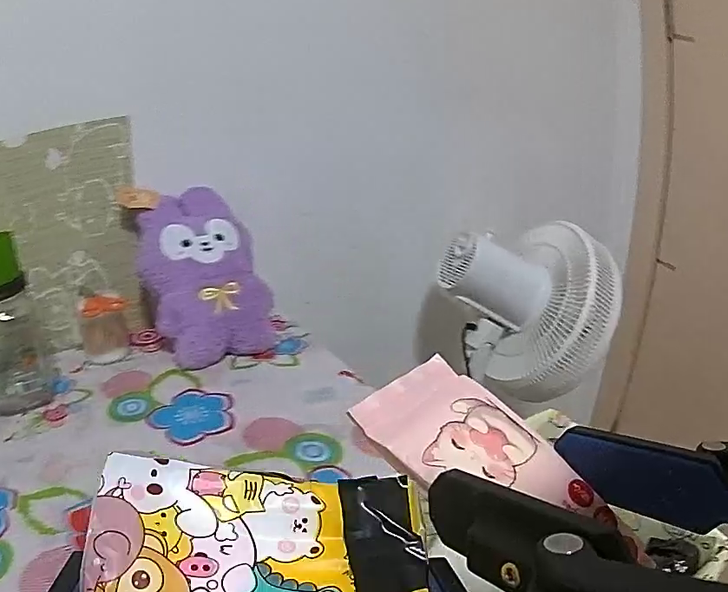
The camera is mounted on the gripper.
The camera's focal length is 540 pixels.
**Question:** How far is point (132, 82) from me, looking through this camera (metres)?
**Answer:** 0.573 m from the camera.

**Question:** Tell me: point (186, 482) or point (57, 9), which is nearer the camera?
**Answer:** Going with point (186, 482).

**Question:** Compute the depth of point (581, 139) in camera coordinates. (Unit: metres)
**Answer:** The depth is 1.035 m.

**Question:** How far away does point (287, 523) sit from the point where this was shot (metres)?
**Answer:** Roughly 0.103 m from the viewpoint.

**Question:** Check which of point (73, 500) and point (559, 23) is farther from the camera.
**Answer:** Probably point (559, 23).

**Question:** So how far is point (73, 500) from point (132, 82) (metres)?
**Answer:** I get 0.485 m.

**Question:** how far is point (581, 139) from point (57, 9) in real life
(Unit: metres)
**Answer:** Close to 0.957 m.

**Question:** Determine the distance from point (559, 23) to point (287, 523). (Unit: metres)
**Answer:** Looks like 1.097 m.

